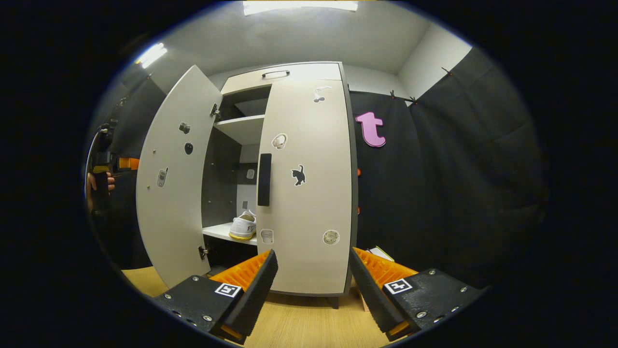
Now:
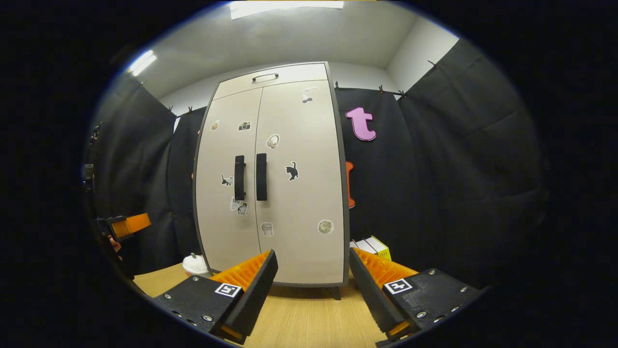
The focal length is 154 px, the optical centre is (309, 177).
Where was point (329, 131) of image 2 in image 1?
[340, 133]
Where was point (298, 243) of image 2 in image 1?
[299, 253]
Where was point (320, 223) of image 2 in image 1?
[325, 233]
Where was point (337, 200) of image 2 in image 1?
[346, 207]
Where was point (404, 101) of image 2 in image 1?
[415, 108]
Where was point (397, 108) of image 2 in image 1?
[408, 115]
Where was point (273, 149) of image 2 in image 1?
[279, 149]
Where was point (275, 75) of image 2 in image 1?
[286, 72]
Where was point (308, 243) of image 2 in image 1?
[311, 253]
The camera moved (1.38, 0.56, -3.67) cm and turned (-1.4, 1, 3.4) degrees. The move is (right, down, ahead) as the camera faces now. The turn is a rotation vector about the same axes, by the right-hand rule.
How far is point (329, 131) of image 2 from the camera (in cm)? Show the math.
Same point in image 1: (340, 133)
Lens distortion: too large to triangulate
Depth by eye ≈ 44.5 cm
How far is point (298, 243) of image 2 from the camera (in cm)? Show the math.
Same point in image 1: (299, 253)
Lens distortion: too large to triangulate
Depth by eye ≈ 41.7 cm
